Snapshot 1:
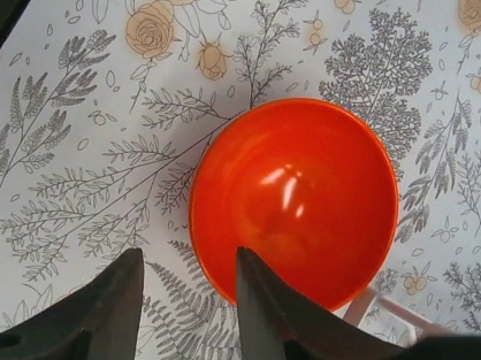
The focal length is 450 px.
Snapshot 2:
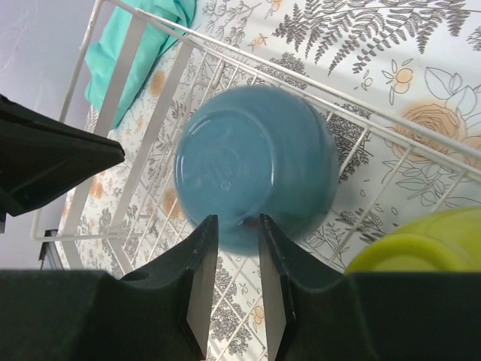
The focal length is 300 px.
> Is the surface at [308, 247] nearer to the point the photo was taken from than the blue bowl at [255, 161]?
No
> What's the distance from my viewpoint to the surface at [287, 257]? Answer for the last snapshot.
91 millimeters
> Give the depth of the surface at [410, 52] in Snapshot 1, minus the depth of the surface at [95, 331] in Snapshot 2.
276 millimeters
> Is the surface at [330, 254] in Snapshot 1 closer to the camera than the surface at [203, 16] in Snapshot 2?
Yes
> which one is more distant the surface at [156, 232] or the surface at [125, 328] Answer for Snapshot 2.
The surface at [156, 232]
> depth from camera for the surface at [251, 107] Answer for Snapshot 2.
166 millimeters
